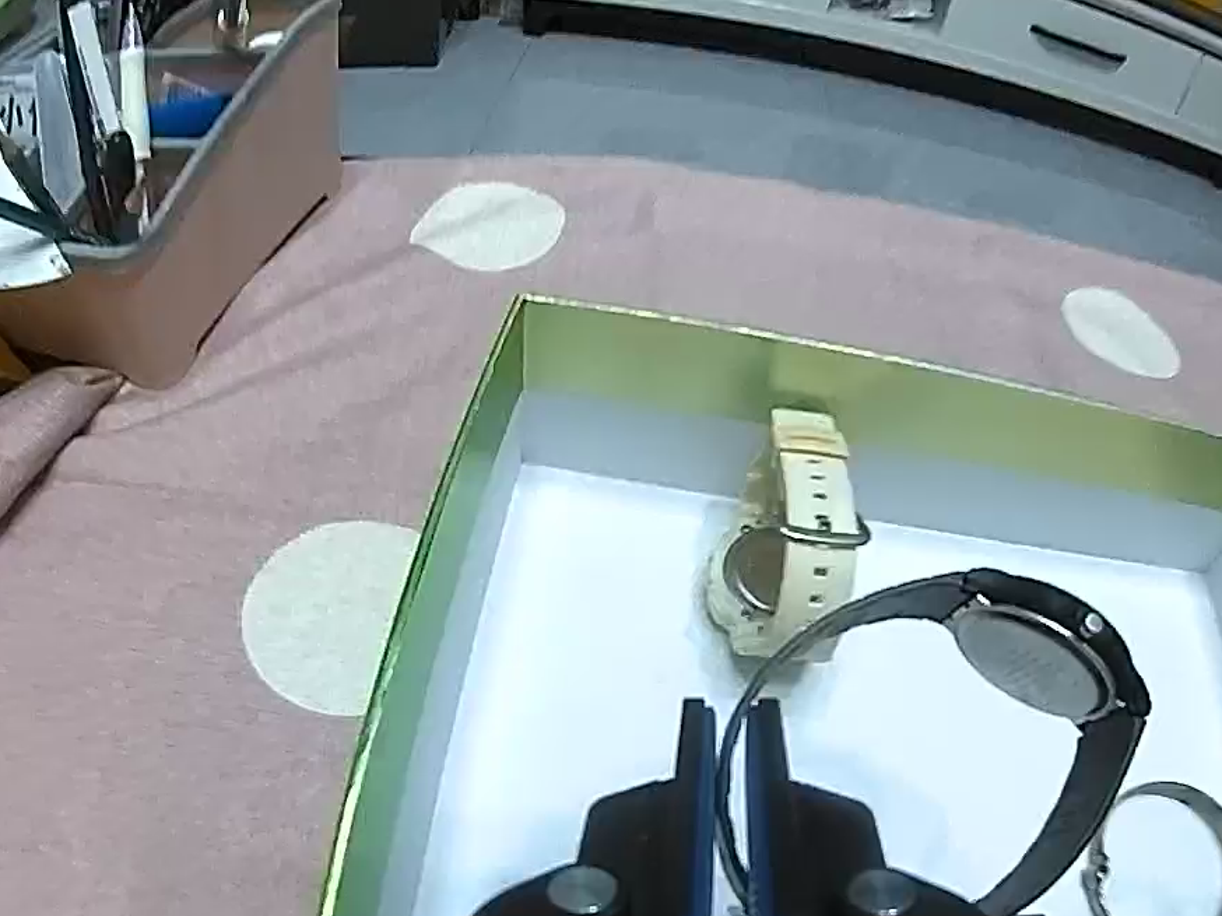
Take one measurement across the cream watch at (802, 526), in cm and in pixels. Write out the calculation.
Actual span ≈ 7.3 cm
Opposite edges: (744, 665), (842, 431)
Span in the image = √((842 - 744)² + (665 - 431)²) = 254 px
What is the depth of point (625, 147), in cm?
131.0
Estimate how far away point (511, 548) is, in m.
0.27
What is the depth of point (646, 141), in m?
1.33
